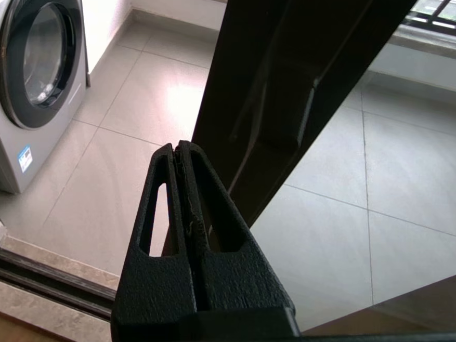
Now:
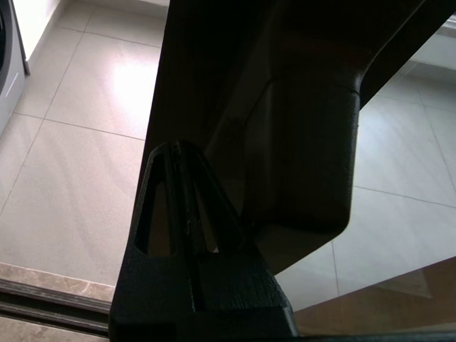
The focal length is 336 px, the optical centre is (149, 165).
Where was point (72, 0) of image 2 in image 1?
[133, 22]
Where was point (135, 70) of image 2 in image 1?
[185, 88]
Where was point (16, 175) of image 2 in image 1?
[69, 175]
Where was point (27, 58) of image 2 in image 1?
[90, 72]
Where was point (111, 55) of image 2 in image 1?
[165, 74]
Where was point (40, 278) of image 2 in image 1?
[82, 269]
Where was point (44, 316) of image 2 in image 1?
[82, 304]
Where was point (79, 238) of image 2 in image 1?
[120, 238]
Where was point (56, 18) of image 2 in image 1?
[118, 37]
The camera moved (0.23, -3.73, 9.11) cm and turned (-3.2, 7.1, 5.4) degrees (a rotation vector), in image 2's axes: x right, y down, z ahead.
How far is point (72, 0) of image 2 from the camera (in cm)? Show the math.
In image 1: (133, 22)
Lens distortion: small
With the camera's turn undone = (133, 22) rotated by (3.2, -7.1, -5.4) degrees = (75, 1)
Shift in x = 75 - 72 = 3 px, too small to triangulate
Depth by eye ≈ 196.2 cm
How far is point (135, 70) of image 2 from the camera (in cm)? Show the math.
In image 1: (185, 88)
Lens distortion: small
With the camera's turn undone = (185, 88) rotated by (3.2, -7.1, -5.4) degrees = (135, 67)
Shift in y = 67 - 70 = -3 px, too small to triangulate
Depth by eye ≈ 175.6 cm
